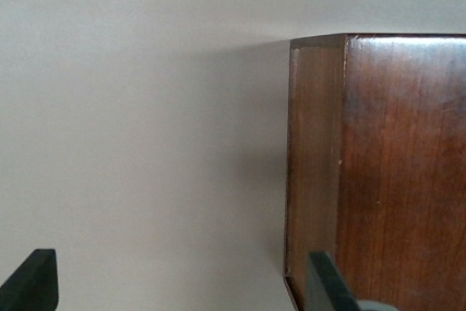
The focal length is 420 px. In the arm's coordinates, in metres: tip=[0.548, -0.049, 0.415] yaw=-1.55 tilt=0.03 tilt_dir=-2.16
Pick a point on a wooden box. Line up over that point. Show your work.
Wooden box: at (420, 174)
Spot straight below the gripper: (191, 126)
Gap right in the image ≈ 0.210 m
Gap up in the image ≈ -0.019 m
Image right, in the arm's axes = (cos(yaw), sin(yaw)) = (cos(-1.55), sin(-1.55)) = (0.021, -1.000)
Image up, in the arm's axes = (-sin(yaw), cos(yaw)) = (1.000, 0.021)
Move = gap right * image right + gap up * image up = 0.210 * (0.021, -1.000) + (-0.019) * (1.000, 0.021) = (-0.015, -0.210) m
Goal = tip + move = (0.548, -0.049) + (-0.015, -0.210) = (0.533, -0.259) m
Distance to move = sqrt((-0.015)^2 + (-0.210)^2) = 0.211 m
Lined up to begin with (within 0.02 m)? 0.211 >= 0.02, so no
